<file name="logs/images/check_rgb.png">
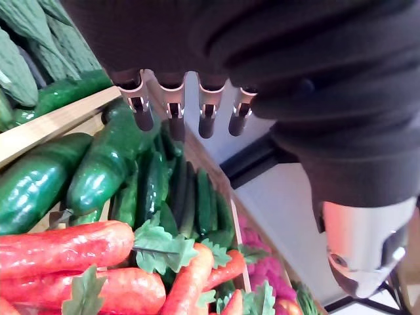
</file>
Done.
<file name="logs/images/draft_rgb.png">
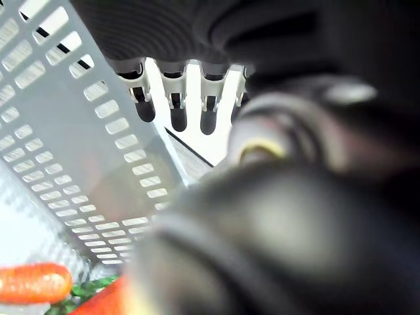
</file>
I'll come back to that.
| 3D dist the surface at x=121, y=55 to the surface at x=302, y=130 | 8.8 centimeters. |
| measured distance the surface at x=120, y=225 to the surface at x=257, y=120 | 21.1 centimeters. |
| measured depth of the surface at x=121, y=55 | 9.2 centimeters. |
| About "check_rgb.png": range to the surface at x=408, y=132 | 5.5 centimeters. |
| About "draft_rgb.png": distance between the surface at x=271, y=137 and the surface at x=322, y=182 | 3.1 centimeters. |
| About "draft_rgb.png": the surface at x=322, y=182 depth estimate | 7.8 centimeters. |
